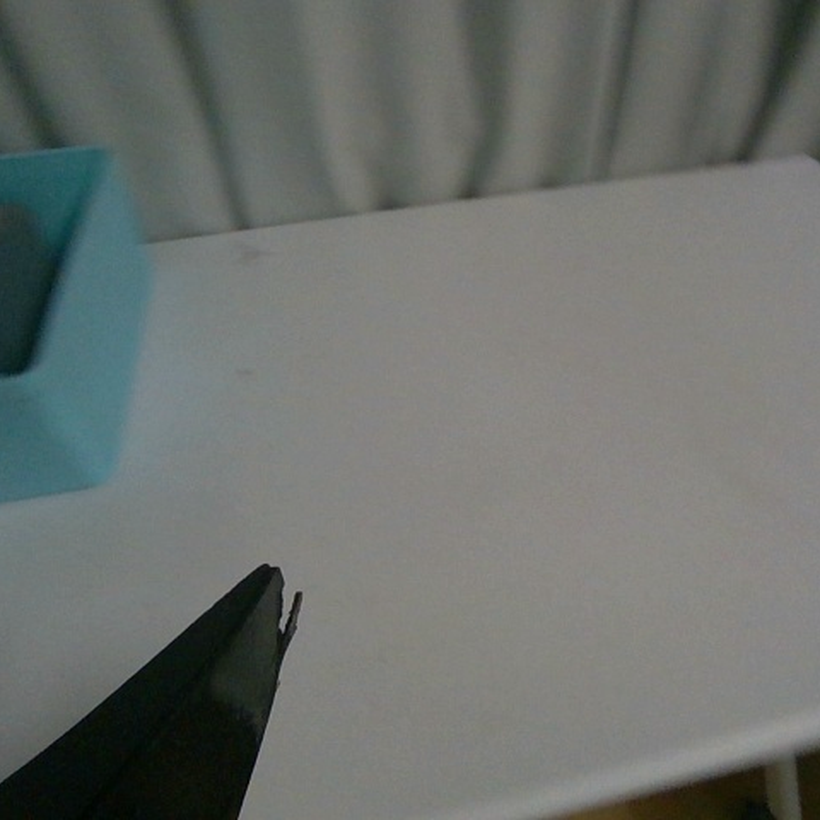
Left or right: which way must the jaws travel to line up with the box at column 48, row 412?
Left.
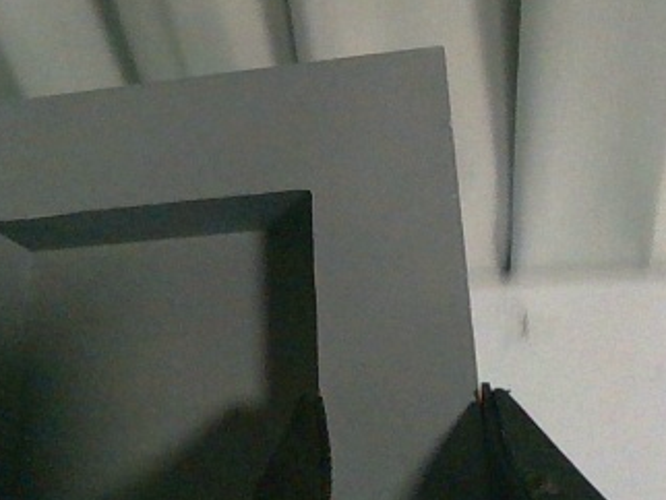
Left or right: which way must the jaws travel to line up with the square-recess gray cube at column 139, row 385?
Left.
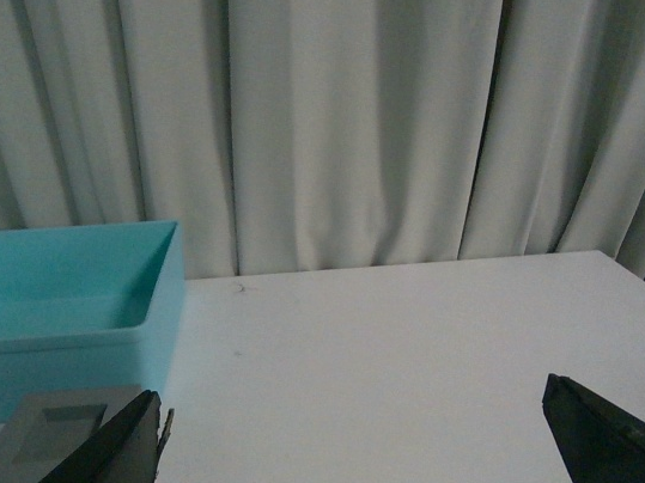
Left or right: which way must the jaws travel to line up with the square-recess cube?
Left.
